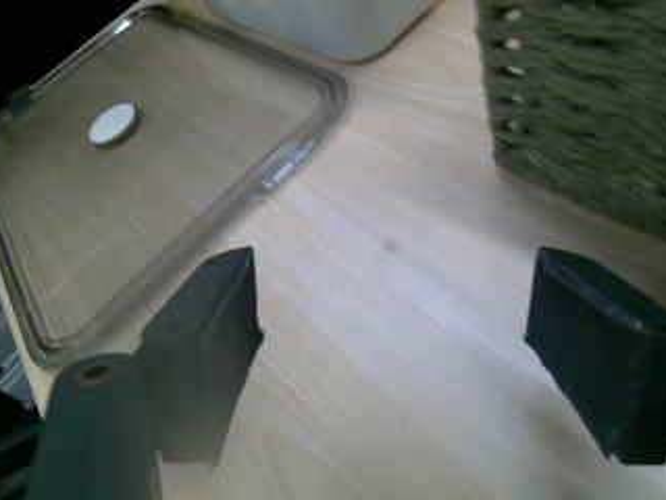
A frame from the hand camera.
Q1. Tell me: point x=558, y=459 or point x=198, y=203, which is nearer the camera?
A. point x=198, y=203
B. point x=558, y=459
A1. B. point x=558, y=459

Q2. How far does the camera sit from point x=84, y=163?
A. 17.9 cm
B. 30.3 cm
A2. B. 30.3 cm

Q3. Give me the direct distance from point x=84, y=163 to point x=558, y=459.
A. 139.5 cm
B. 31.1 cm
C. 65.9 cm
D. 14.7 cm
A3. B. 31.1 cm

